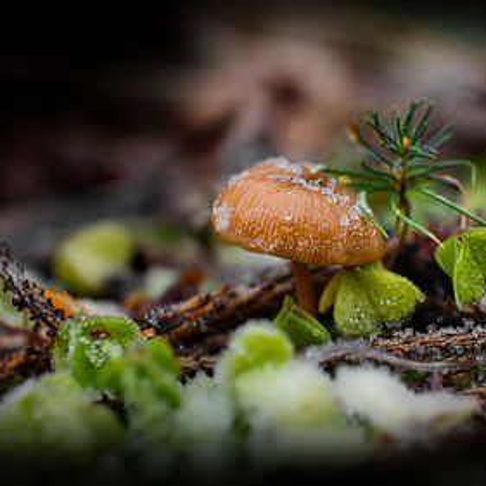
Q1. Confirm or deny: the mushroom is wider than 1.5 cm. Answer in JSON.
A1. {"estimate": true}

